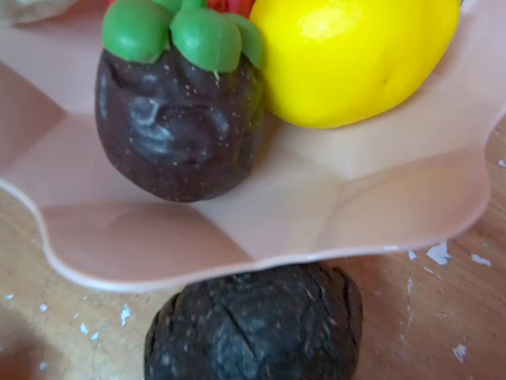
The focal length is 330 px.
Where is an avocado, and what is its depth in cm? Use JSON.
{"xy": [252, 344], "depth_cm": 9.8}
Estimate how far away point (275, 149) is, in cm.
15.6
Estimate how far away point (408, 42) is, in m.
0.12
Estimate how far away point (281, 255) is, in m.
0.11
